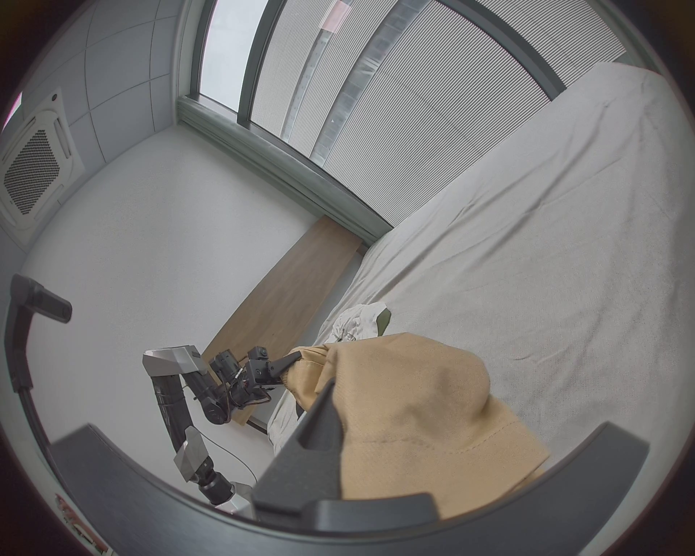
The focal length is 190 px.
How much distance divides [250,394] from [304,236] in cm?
117.2

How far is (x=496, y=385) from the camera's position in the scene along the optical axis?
0.190 meters

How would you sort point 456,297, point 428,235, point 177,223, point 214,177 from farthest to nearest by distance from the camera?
point 214,177, point 177,223, point 428,235, point 456,297

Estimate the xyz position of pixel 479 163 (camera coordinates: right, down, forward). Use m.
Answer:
(0.616, -0.533, 0.669)

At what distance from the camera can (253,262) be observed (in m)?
1.171

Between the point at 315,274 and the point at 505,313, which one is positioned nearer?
the point at 505,313

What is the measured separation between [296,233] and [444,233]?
3.682 feet

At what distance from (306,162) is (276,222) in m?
0.525

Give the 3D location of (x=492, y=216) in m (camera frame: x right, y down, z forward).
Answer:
(0.384, -0.164, 0.403)

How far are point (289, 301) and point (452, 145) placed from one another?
4.357 ft

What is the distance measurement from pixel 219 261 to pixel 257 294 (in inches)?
14.03

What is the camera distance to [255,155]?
125.1 cm

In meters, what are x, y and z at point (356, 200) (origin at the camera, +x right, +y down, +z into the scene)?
(0.071, -0.582, 1.329)

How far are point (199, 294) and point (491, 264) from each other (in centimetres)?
133.2

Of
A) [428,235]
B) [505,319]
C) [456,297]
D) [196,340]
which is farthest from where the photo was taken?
[196,340]

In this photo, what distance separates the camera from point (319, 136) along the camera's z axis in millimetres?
1159

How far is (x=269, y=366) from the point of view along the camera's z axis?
317mm

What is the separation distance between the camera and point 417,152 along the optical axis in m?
0.960

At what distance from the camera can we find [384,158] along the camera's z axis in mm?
1086

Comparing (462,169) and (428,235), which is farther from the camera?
(462,169)

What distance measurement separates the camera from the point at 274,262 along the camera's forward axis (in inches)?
48.86

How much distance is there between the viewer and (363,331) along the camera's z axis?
60.3cm

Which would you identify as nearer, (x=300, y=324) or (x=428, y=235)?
(x=428, y=235)
